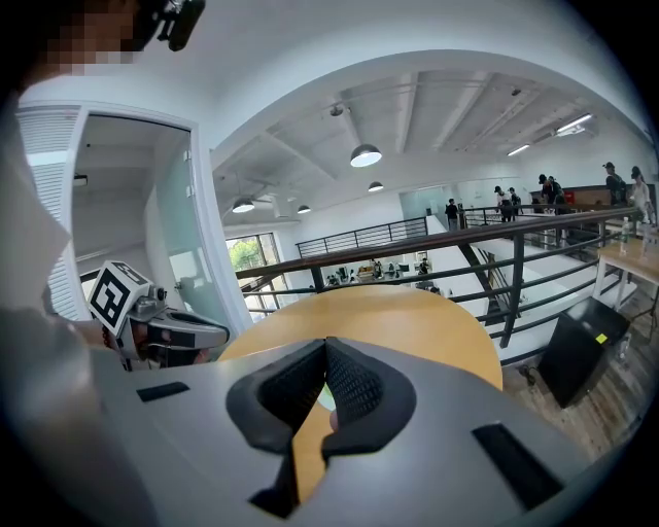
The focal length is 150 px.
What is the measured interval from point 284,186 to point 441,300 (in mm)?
6298

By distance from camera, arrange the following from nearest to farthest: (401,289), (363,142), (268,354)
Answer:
(268,354)
(401,289)
(363,142)

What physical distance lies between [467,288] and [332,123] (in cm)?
490.5

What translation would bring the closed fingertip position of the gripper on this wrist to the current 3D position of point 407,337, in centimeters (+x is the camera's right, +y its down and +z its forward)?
(27.3, 21.4, 36.2)

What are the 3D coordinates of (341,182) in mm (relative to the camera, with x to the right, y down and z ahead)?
(505, -3280, 6264)

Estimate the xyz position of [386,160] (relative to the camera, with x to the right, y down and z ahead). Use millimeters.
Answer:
(2308, -4015, 5474)

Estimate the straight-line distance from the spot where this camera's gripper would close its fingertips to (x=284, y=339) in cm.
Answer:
62.0

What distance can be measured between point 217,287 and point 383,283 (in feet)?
4.329

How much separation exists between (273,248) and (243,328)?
232.23 inches

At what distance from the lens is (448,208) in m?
5.392

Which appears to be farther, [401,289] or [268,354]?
[401,289]

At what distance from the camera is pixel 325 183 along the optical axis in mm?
6434

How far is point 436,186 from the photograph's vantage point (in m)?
5.333

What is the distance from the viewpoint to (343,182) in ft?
20.475

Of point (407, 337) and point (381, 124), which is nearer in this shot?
point (407, 337)

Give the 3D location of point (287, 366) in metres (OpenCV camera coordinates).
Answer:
(-0.022, 0.056, 0.070)

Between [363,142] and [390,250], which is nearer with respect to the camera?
[390,250]

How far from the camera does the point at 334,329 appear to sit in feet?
2.043

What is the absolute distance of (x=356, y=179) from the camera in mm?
6073

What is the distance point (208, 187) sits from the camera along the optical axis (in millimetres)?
1107

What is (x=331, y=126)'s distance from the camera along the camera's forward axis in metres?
3.187

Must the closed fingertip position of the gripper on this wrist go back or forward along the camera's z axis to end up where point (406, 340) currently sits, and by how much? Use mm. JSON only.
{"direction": "forward", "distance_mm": 349}

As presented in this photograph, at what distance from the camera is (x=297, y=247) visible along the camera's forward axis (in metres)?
7.347

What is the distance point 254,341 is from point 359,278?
6485mm

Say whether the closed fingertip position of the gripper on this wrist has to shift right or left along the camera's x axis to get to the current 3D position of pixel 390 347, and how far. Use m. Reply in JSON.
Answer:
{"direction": "right", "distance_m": 0.205}

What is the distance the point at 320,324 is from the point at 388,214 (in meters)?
6.502

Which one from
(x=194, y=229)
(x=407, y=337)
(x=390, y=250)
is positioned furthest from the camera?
(x=194, y=229)
